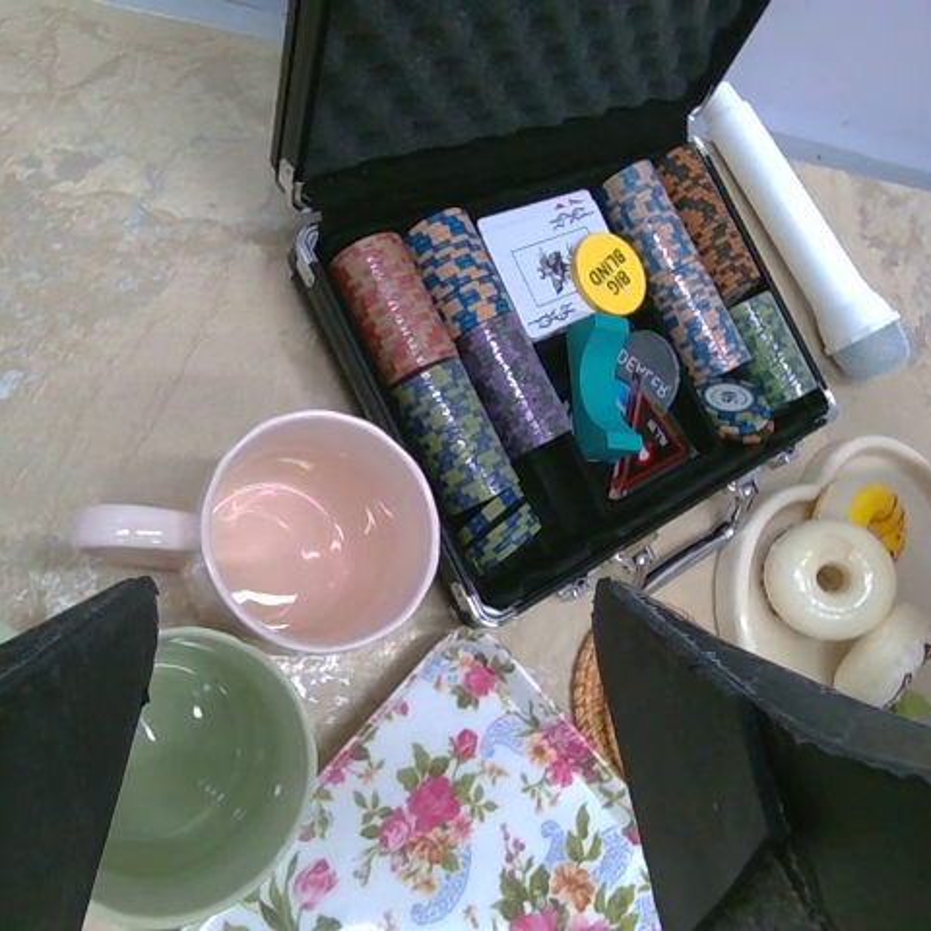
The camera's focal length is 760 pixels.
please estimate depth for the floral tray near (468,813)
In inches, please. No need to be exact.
14

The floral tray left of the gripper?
no

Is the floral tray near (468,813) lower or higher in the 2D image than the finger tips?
lower

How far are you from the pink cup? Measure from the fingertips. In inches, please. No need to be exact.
8

